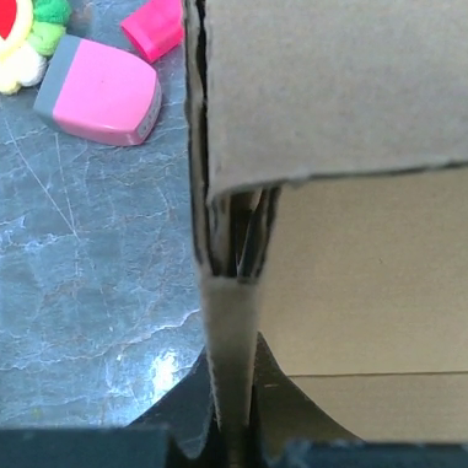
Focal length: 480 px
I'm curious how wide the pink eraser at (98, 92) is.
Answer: For the pink eraser at (98, 92), the width is 5.5 centimetres.
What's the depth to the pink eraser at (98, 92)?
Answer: Looking through the camera, the pink eraser at (98, 92) is about 22.6 centimetres away.
